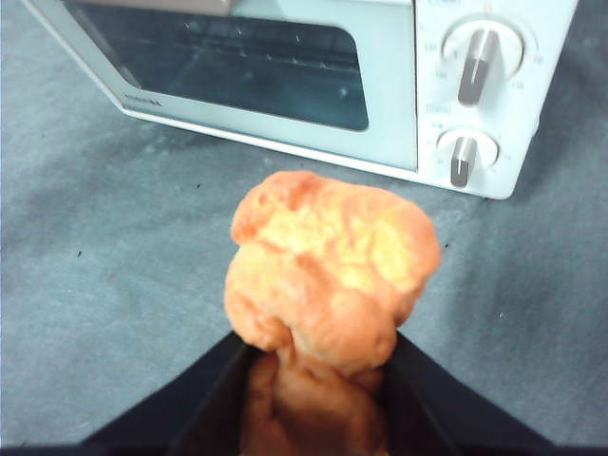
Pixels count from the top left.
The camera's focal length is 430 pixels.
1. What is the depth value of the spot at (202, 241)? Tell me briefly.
Close to 0.374 m.
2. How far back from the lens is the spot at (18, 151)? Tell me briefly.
0.481 m from the camera.
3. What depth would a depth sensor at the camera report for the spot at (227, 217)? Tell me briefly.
About 0.379 m from the camera.
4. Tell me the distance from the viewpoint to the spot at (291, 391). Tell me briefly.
I'd estimate 0.089 m.
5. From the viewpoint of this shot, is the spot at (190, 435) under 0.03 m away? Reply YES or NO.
NO
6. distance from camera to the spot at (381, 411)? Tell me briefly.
About 0.099 m.
